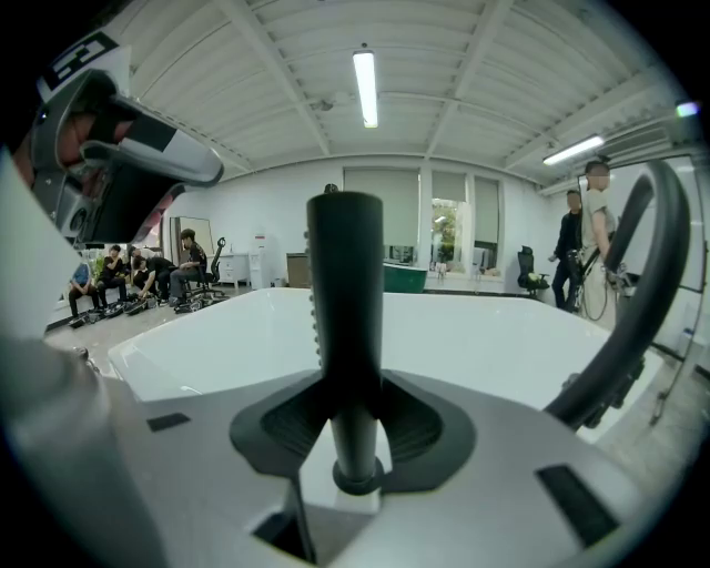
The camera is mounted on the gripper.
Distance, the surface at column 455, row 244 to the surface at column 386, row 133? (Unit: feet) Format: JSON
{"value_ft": 8.2}

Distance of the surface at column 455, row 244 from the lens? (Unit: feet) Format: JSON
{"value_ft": 10.3}

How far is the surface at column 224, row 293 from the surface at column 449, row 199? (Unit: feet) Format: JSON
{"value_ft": 15.9}

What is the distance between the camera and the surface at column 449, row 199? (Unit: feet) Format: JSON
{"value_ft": 9.7}

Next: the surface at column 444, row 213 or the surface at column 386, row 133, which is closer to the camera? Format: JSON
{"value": "surface at column 386, row 133"}

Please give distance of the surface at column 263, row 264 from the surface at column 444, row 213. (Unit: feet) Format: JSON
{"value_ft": 12.6}

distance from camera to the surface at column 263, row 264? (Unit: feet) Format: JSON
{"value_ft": 10.4}

